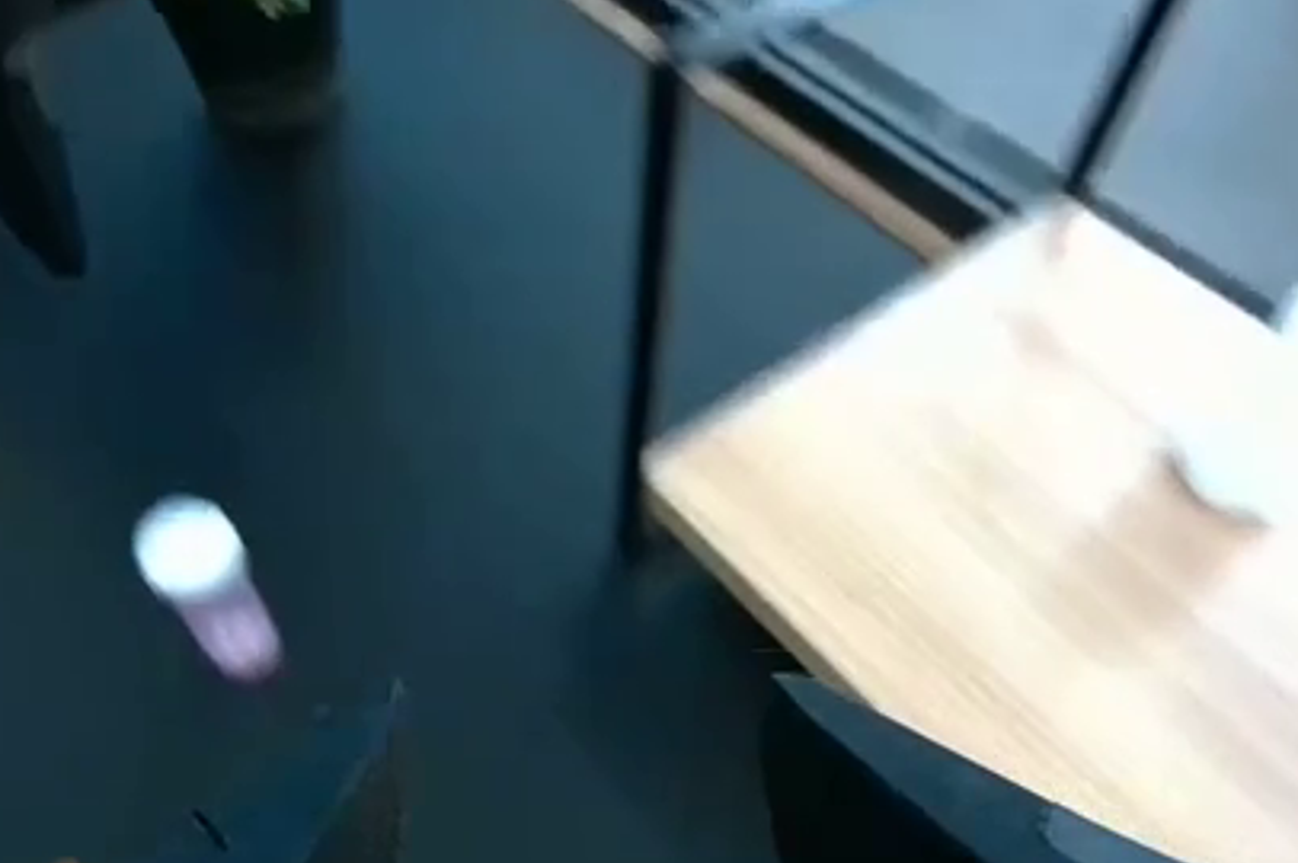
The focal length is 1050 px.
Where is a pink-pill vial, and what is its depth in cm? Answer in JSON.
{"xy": [183, 541], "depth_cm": 28.1}
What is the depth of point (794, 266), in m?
0.419
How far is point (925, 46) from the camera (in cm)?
187.7
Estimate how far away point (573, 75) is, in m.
0.491
